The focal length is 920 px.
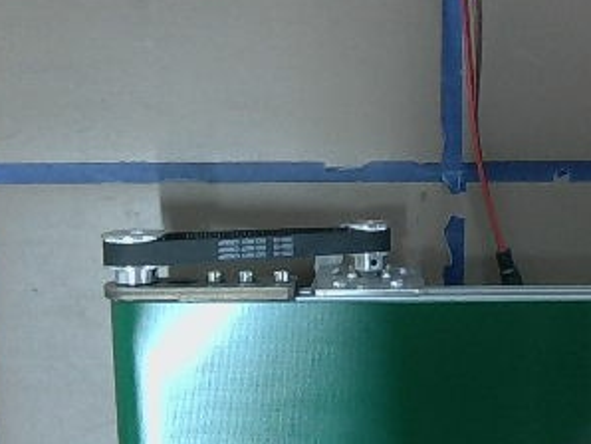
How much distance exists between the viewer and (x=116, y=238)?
391 millimetres

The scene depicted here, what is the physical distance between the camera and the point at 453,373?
0.383 m

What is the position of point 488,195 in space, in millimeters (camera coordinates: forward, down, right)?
(443, -13, 94)

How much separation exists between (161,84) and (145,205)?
0.059 m

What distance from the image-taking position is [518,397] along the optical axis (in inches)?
15.02

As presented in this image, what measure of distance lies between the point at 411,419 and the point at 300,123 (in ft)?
0.498

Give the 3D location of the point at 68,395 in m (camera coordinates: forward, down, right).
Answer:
(0.474, 0.089, -0.115)

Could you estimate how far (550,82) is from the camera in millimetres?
435

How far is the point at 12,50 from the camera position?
45.3 centimetres

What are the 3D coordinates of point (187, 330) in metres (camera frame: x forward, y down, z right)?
(0.389, 0.046, -0.045)

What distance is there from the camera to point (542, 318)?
37.6cm

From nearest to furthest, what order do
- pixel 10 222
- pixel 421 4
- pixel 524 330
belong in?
pixel 524 330
pixel 421 4
pixel 10 222

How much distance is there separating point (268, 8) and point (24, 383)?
0.224 m

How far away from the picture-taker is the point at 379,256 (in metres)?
0.413

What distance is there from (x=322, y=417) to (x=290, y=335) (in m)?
0.038

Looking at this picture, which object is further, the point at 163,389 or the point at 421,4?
the point at 421,4

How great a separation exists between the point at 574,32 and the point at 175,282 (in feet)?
0.718

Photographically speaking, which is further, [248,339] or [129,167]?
[129,167]

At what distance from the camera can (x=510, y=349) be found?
1.244ft

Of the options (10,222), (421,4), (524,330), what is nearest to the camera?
(524,330)

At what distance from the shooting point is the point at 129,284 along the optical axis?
0.393 metres

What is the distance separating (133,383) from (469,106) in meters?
0.201

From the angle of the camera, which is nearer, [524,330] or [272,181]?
[524,330]
